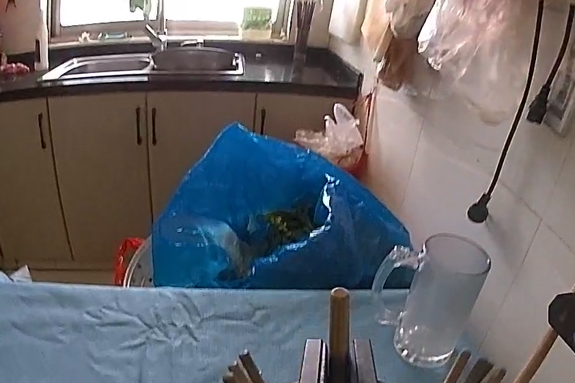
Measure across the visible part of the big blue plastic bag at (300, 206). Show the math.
True span: about 39.9 cm
Endpoints: (167, 205), (385, 208)
Span in pixels = sqrt((385 - 167)^2 + (208 - 205)^2) = 218 px
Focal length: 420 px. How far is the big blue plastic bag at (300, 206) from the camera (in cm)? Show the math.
Depth = focal length * true span / span in pixels = 420 * 39.9 / 218 = 76.9 cm
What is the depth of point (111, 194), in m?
1.35
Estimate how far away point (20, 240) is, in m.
1.35
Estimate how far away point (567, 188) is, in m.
0.51
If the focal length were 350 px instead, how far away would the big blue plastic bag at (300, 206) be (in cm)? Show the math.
Depth = focal length * true span / span in pixels = 350 * 39.9 / 218 = 64.1 cm
